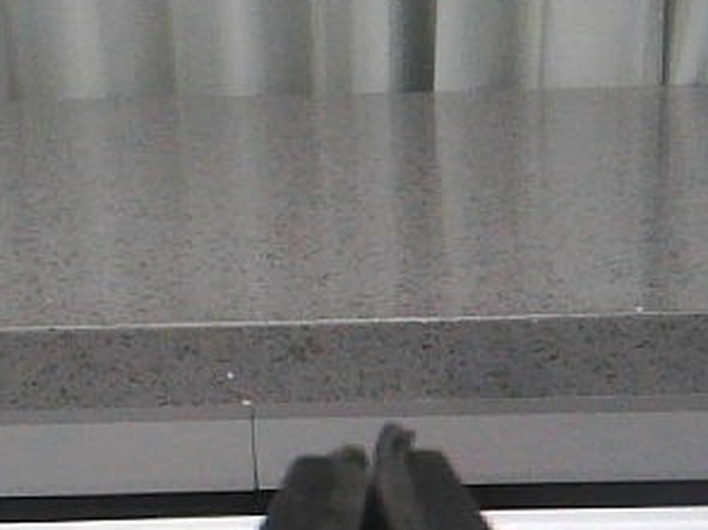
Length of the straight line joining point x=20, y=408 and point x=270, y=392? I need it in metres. 0.113
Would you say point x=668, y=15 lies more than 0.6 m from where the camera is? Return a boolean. True
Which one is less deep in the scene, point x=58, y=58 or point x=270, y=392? point x=270, y=392
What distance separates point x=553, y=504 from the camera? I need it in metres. 0.563
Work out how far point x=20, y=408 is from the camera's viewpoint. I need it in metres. 0.534
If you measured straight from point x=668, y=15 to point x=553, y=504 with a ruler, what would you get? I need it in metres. 0.692
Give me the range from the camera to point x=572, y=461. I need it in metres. 0.551
